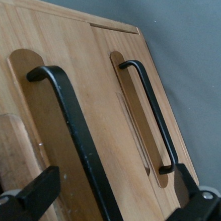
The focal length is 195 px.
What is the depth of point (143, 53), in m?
0.358
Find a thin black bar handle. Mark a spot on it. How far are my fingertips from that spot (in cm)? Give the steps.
Where the fingertips would meet: at (115, 167), depth ≈ 15.5 cm
Thin black bar handle: at (72, 116), depth ≈ 13.7 cm
Ahead = object depth - fingertip depth = 13.7 - 15.5 = -1.8 cm
Right of the fingertips ≈ -2.9 cm
Down from the fingertips ≈ -4.2 cm
Total distance = √(ahead² + right² + down²) = √((-1.8)² + (-2.9)² + (-4.2)²) = 5.4 cm
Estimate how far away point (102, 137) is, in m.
0.202
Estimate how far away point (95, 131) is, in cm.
19.6
